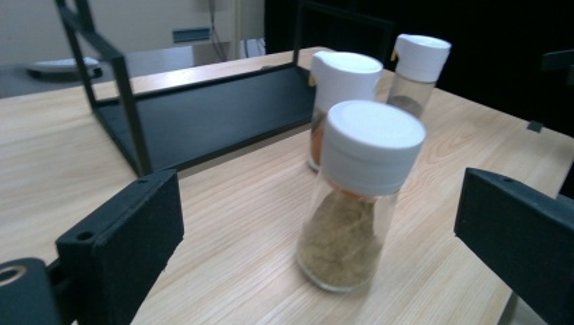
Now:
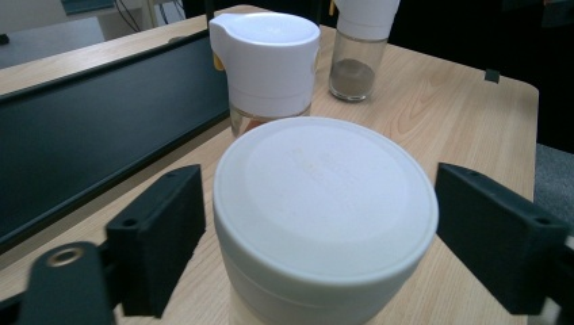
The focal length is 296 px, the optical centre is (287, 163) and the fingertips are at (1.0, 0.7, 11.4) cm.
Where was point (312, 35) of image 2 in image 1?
[377, 68]
